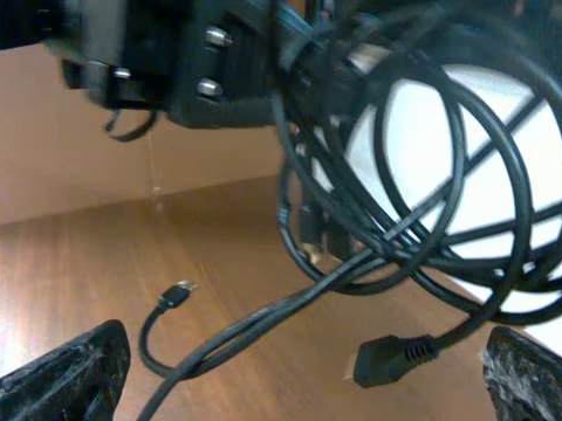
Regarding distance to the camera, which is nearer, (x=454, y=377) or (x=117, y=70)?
(x=117, y=70)

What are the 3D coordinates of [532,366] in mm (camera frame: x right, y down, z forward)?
(50, 31, 72)

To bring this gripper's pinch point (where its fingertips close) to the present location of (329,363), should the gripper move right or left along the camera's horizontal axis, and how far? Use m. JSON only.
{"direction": "right", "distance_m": 0.065}

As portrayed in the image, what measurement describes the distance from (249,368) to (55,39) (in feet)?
1.53

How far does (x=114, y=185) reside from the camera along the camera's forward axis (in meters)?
0.95

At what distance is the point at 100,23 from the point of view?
0.15 metres

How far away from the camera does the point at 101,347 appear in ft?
0.28

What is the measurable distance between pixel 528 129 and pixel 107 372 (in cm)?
63.7

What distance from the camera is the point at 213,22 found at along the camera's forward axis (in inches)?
6.22

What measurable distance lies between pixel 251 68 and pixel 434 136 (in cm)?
62.4

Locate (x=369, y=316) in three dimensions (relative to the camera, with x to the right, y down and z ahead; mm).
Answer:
(151, 180, 638)

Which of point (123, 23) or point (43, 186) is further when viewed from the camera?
point (43, 186)

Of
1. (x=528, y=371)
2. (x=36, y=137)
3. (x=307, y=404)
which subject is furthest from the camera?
(x=36, y=137)

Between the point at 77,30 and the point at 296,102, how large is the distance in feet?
0.40

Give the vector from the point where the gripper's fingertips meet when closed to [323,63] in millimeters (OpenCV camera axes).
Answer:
(10, -92, 53)

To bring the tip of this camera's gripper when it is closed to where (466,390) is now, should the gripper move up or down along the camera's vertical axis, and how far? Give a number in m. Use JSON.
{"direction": "down", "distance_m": 0.218}

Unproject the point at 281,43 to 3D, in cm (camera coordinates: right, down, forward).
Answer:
(0.0, -6.5, 14.9)

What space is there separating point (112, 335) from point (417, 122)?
74.3 cm

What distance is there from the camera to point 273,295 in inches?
26.87

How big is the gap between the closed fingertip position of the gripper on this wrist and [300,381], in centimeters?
47.7

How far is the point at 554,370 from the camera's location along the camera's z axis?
6.6 cm

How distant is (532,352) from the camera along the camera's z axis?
0.07 meters

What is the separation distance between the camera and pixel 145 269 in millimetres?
741

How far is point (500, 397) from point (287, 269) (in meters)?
0.67

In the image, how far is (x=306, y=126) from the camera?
0.16 m

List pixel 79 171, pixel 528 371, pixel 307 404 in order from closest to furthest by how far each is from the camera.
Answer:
pixel 528 371, pixel 307 404, pixel 79 171

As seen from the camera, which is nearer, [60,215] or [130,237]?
[130,237]
